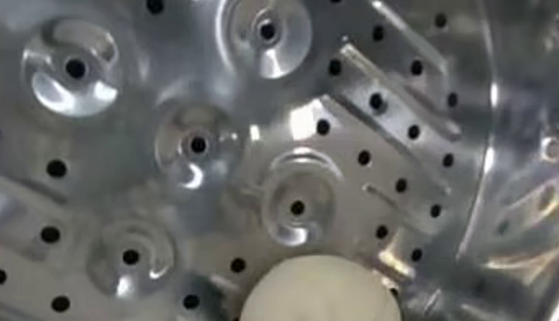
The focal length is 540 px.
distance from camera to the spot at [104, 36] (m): 0.196
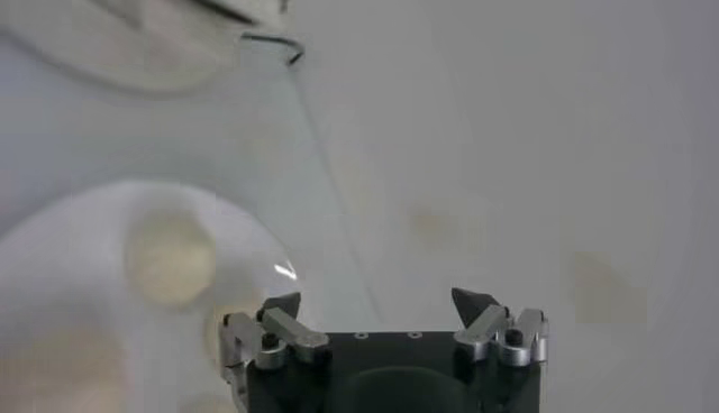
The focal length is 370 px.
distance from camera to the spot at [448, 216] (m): 0.530
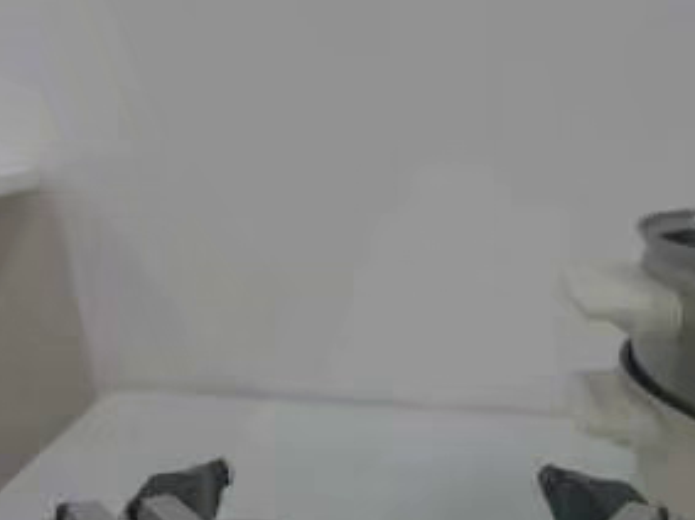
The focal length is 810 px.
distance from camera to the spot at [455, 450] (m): 0.661
